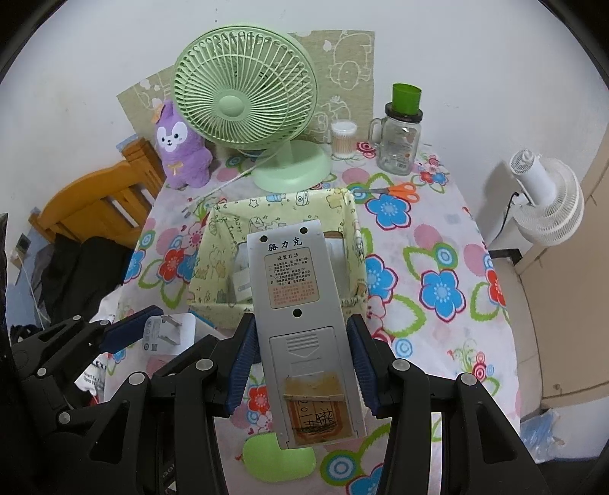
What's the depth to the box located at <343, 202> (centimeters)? Looks like 30.3 cm.
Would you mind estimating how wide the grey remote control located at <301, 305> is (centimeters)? It's about 4.3 cm across.
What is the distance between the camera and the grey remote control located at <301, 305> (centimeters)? It's about 11.5 cm away.
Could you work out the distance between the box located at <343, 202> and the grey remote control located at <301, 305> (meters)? Roughly 0.220 m.
